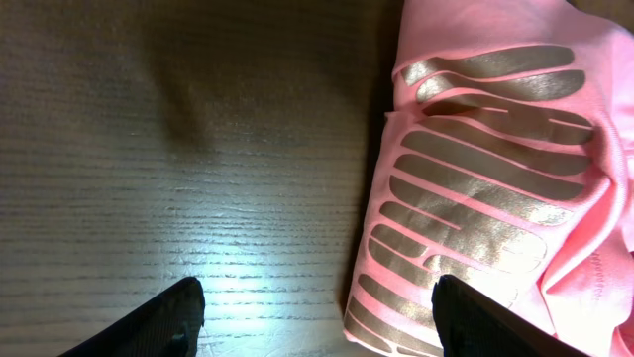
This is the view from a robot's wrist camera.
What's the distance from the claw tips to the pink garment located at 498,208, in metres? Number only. 0.084
